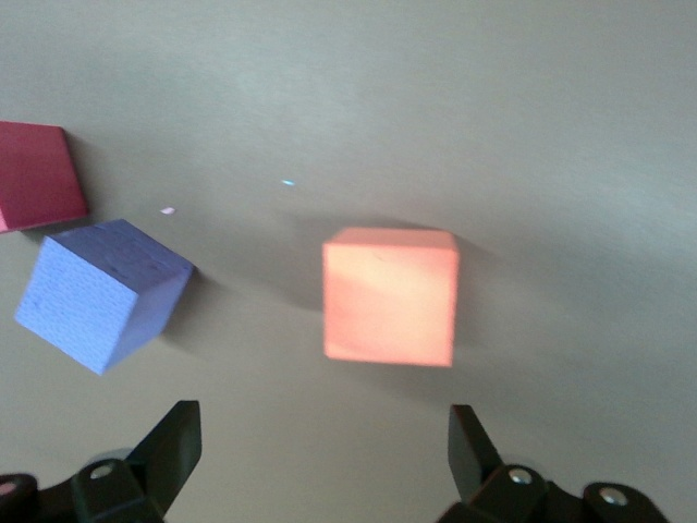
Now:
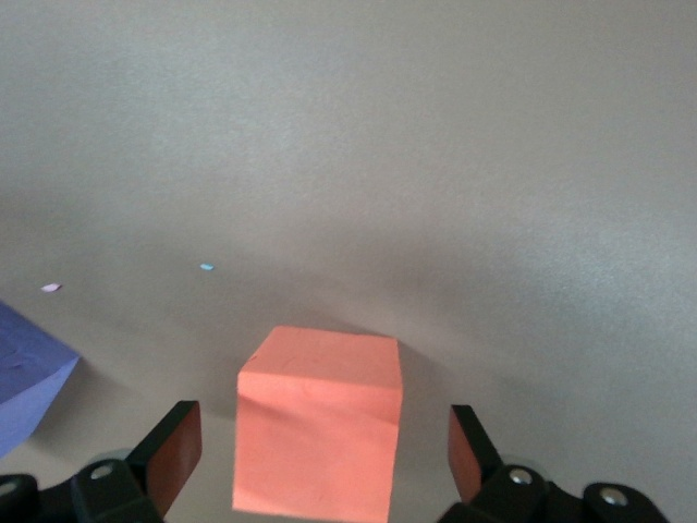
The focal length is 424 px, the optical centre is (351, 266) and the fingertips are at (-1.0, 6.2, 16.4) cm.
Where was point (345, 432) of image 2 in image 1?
[412, 288]
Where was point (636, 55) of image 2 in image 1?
out of view
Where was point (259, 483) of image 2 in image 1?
[346, 336]
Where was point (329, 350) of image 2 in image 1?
[394, 235]
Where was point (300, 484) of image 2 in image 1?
[378, 334]
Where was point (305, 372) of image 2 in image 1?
[376, 242]
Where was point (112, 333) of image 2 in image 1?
[217, 243]
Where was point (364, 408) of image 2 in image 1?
[426, 267]
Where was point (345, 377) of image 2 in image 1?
[410, 244]
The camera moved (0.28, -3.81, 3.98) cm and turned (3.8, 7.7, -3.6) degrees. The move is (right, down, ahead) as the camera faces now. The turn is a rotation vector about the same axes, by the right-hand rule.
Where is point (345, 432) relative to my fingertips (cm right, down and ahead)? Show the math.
Match in image 1: (412, 288)
Lens distortion: small
Without the rotation = (412, 288) rotated by (-3.8, -7.7, 3.6) degrees = (352, 318)
Disparity in y = 318 - 432 = -114 px
Pixels from centre = 318 - 266 = 52 px
Depth = (focal length × move down - pixels from centre × move ahead) / disparity = (424 × (-3.81) - 52 × 3.98) / (-114) = (-1615.44 - 206.96) / (-114) = -1822.4 / (-114) = 16.0 cm
Right of the camera = (x - centre x) × depth / focal length = (345 - 351) × 16.0 / 424 = -0.2 cm
Down from the camera = (y - centre y) × depth / focal length = (432 - 266) × 16.0 / 424 = 6.3 cm
Offset = (right, down, depth) - fingertips = (-0.2, 6.3, 16.0) - (-1.0, 6.2, 16.4) = (0.8, 0.1, -0.4) cm
Is that point where the fingertips would close? yes
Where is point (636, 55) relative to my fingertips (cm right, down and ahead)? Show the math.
Match in image 1: out of view, so can't triangulate
Depth by eye ≈ 18.8 cm
Right of the camera ≈ 12.8 cm
Down from the camera ≈ -9.5 cm
Offset = (right, down, depth) - fingertips = (12.8, -9.5, 18.8) - (-1.0, 6.2, 16.4) = (13.8, -15.7, 2.4) cm
Is that point where the fingertips would close? no
